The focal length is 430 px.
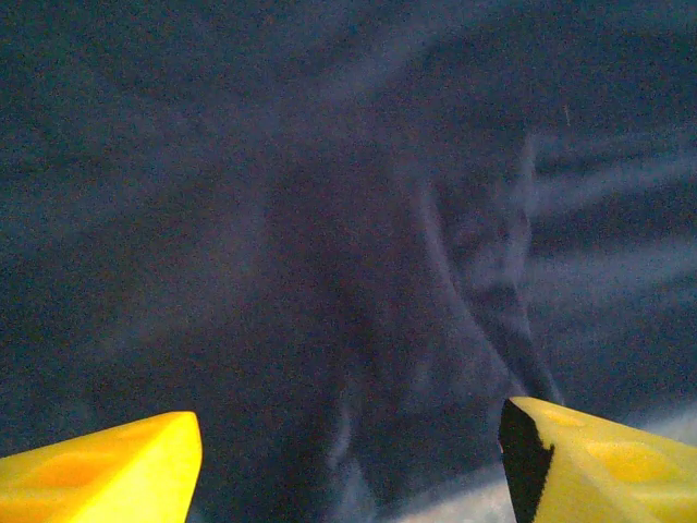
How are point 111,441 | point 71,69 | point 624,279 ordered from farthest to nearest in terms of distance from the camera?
point 624,279 > point 71,69 > point 111,441

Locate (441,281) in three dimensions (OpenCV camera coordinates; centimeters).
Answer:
(3.7, 0.7, 16.2)

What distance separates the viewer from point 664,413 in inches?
6.99

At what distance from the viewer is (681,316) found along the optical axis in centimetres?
17.7

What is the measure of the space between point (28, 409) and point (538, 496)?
0.510 feet

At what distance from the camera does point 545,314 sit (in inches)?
6.62

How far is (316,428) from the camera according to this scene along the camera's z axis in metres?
0.157

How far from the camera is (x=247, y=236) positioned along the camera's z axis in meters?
0.151

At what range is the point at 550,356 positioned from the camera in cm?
16.9

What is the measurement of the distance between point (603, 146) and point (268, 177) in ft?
0.435

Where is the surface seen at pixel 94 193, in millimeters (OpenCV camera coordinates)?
(-84, -23, 143)

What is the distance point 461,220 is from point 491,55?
2.52 inches

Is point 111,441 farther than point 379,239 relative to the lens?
No

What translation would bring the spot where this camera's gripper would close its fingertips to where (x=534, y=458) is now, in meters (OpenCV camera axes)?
(0.034, 0.001, -0.016)

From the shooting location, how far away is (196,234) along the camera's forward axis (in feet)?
0.488

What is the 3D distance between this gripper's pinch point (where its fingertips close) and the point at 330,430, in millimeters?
70

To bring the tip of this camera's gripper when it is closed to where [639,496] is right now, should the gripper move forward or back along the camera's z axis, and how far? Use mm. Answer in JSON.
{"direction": "back", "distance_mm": 38}

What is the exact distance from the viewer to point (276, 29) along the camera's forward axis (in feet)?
0.491

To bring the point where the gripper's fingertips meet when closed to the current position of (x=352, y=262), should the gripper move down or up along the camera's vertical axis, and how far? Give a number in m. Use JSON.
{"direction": "up", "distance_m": 0.035}

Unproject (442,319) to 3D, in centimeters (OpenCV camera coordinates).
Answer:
(3.8, 2.2, 16.2)

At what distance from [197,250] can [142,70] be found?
0.208 ft

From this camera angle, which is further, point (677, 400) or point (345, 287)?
point (677, 400)

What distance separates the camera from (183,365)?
14.9 centimetres

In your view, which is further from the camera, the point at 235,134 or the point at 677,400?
the point at 677,400

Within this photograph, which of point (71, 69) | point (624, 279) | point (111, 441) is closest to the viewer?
point (111, 441)

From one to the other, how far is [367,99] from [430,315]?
0.272ft

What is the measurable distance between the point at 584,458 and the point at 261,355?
110 millimetres
